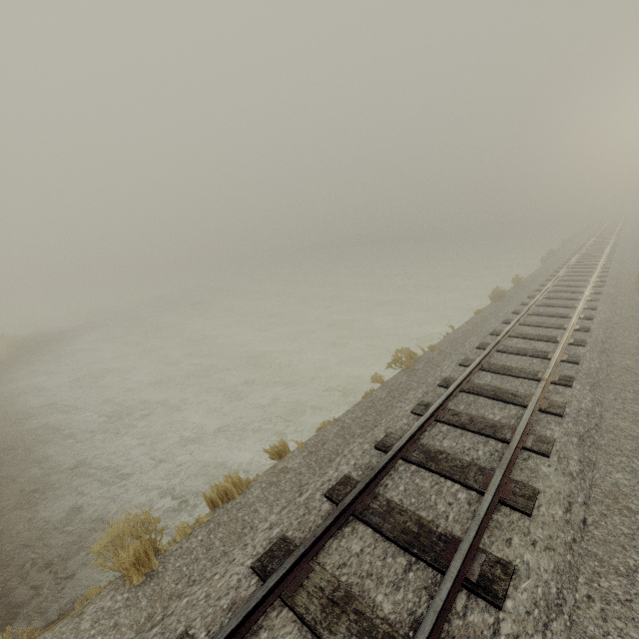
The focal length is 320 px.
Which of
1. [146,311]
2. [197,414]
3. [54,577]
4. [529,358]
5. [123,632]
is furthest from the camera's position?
[146,311]

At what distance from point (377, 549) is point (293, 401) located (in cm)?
615

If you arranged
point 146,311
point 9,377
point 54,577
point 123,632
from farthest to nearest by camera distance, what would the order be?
point 146,311
point 9,377
point 54,577
point 123,632

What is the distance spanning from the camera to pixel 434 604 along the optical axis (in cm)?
327

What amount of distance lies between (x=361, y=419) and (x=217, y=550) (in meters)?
3.72

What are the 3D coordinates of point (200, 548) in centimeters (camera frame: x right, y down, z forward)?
(-171, 328, 458)

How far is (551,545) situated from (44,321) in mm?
34602

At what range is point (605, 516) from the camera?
438 centimetres

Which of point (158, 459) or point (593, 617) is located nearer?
point (593, 617)

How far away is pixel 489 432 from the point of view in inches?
235

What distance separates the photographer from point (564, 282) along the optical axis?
55.5ft

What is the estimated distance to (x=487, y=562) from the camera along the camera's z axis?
12.4 feet

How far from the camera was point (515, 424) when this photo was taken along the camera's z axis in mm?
6203

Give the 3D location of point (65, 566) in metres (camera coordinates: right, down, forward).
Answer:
(-4.16, 4.05, 5.23)

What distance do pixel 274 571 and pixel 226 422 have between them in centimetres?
563

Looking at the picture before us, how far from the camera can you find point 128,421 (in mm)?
9609

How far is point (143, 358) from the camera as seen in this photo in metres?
15.1

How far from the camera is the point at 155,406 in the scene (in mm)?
10398

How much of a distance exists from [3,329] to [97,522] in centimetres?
2847

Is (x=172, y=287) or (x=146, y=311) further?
(x=172, y=287)

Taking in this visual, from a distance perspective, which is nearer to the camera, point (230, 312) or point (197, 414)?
point (197, 414)

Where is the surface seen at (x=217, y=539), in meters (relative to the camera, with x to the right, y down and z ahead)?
(-1.50, 3.23, 4.68)
